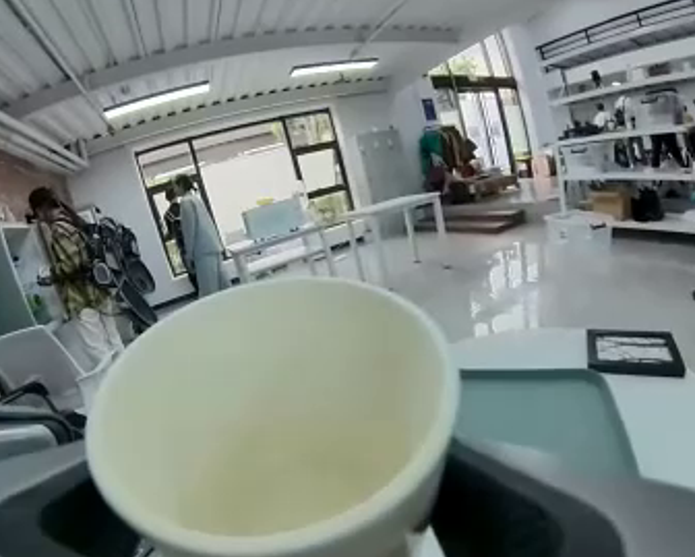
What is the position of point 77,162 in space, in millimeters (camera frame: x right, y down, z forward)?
(-3634, -1672, 3165)

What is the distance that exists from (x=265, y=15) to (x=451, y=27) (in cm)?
273.0

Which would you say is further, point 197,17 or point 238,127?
point 238,127

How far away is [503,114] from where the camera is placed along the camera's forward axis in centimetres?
535.6

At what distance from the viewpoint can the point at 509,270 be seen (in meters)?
2.814

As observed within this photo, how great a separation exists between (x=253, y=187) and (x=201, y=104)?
1495 millimetres

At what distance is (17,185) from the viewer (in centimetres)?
210.8

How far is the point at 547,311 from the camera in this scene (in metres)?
2.004

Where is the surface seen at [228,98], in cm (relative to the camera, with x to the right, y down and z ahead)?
(-168.2, -274.1, 408.6)

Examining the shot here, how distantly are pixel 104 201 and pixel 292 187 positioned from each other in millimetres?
2908

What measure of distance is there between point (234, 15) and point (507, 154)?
510.7 centimetres

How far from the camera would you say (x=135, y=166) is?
12.359 feet

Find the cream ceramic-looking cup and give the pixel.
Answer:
[269,444]

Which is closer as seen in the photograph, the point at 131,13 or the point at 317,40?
the point at 131,13

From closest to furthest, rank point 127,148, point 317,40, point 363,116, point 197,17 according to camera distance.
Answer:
point 197,17 → point 317,40 → point 127,148 → point 363,116

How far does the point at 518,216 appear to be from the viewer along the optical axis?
4.168 meters

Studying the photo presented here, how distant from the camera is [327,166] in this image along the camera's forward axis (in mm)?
4834

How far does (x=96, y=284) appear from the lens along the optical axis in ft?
5.605
